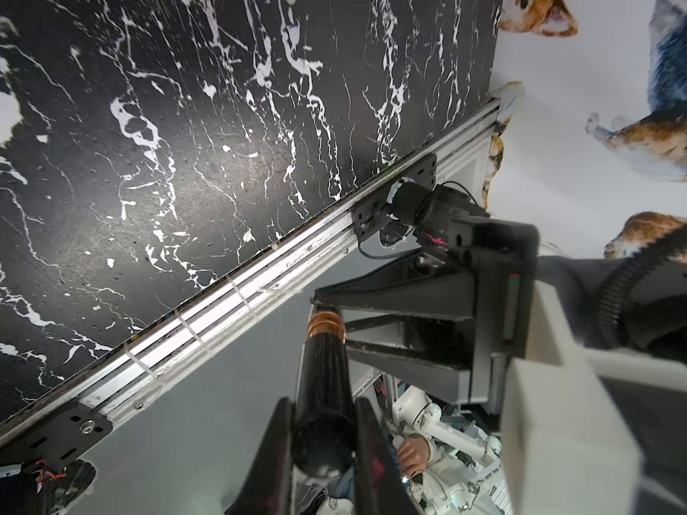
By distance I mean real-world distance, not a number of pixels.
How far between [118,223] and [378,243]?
0.38m

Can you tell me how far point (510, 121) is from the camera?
1.946 ft

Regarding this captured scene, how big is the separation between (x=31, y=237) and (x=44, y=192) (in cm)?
3.9

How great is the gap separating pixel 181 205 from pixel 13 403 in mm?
243

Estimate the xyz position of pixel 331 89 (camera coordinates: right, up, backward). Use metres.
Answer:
(-0.015, 0.185, -0.334)

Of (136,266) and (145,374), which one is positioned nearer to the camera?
(136,266)

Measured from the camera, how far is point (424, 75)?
0.42m

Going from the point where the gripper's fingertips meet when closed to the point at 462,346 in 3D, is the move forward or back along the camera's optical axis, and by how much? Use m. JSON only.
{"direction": "forward", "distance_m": 0.050}

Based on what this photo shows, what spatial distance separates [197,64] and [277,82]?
0.08 metres

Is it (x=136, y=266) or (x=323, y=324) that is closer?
(x=323, y=324)

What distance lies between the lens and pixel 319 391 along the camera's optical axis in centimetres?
10.0

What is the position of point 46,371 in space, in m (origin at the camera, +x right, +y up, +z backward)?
(-0.297, -0.107, -0.273)

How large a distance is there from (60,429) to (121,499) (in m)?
0.20

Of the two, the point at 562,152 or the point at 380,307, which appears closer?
the point at 380,307

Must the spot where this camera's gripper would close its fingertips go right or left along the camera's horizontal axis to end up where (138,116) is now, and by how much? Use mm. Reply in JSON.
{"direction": "left", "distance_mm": 168}

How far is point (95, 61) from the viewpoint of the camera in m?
0.20

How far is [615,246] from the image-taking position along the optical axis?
0.56m

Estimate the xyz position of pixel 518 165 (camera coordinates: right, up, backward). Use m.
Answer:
(0.369, 0.182, -0.626)

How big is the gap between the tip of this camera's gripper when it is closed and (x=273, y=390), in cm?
48.5

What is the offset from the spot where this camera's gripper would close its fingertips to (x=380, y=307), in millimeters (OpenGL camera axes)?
(23, 25, -49)

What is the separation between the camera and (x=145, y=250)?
0.927 feet

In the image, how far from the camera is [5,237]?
0.21 metres

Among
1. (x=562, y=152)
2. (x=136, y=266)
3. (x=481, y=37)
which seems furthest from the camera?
(x=562, y=152)

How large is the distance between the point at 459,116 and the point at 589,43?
0.643 feet

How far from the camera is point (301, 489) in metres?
0.06

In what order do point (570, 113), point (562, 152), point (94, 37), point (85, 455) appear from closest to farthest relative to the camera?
point (94, 37)
point (85, 455)
point (570, 113)
point (562, 152)

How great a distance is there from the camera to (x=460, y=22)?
418mm
